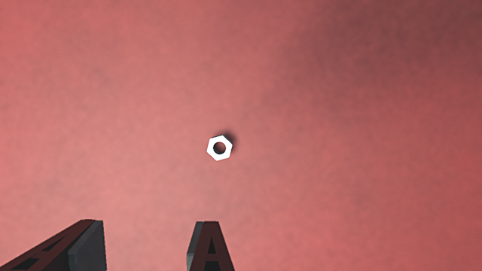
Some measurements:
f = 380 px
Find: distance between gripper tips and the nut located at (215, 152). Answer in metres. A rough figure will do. roughly 0.11 metres
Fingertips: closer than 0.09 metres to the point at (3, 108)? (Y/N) N
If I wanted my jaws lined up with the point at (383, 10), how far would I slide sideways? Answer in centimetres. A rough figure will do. Probably 10 centimetres to the right.
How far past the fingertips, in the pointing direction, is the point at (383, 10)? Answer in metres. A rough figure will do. 0.12 metres or so.
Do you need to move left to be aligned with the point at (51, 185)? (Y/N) Y
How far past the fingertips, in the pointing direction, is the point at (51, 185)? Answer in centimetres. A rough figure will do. Around 12 centimetres to go.
